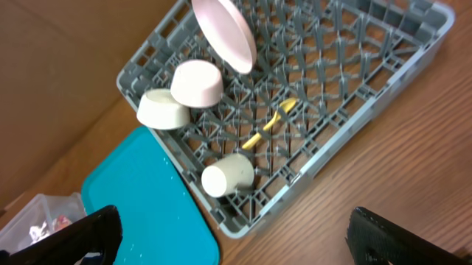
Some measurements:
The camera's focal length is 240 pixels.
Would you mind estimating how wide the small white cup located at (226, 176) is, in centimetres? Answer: 6.3 centimetres
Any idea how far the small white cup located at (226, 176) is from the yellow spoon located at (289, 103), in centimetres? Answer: 19.6 centimetres
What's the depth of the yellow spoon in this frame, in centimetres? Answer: 48.8 centimetres
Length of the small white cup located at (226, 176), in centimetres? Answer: 10.4 centimetres
